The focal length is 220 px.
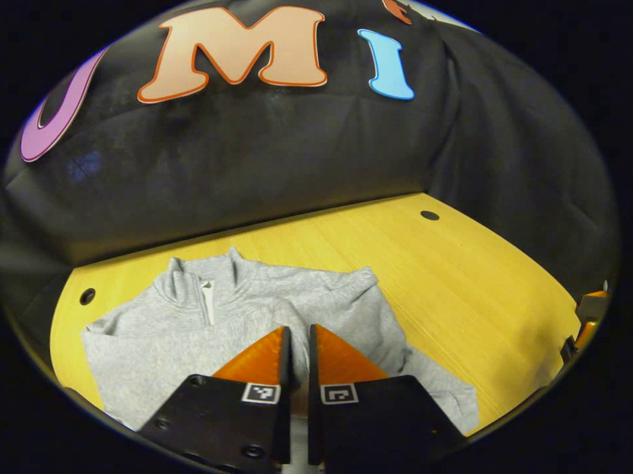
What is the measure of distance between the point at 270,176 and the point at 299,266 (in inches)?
8.54

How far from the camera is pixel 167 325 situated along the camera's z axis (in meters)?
0.202

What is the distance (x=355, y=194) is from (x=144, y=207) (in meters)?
0.479

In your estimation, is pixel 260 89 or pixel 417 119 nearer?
pixel 260 89

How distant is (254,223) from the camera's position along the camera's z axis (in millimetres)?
455

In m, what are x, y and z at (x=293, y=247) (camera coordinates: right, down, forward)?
(-0.043, 0.023, 0.390)

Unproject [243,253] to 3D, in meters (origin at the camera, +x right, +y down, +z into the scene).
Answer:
(-0.132, 0.035, 0.366)

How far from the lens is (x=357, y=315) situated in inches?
9.10

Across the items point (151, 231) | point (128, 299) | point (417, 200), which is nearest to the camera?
point (128, 299)

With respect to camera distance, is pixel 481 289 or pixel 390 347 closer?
pixel 390 347

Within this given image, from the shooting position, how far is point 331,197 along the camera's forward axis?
0.486 metres

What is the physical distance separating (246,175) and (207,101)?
7.40 inches

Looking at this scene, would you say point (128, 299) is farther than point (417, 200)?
No

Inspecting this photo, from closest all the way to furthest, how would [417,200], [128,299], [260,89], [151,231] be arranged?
1. [128,299]
2. [260,89]
3. [151,231]
4. [417,200]

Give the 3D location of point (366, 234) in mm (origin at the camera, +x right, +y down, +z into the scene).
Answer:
(106, -6, 439)

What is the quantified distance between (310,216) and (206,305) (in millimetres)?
328

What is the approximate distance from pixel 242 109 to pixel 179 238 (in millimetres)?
319

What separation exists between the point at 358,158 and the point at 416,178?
262 millimetres

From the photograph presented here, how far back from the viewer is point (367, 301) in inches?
9.71

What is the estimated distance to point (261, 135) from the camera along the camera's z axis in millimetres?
350

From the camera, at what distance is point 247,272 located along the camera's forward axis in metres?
0.301

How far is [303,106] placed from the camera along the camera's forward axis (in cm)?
33.8

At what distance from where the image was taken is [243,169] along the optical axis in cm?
37.2
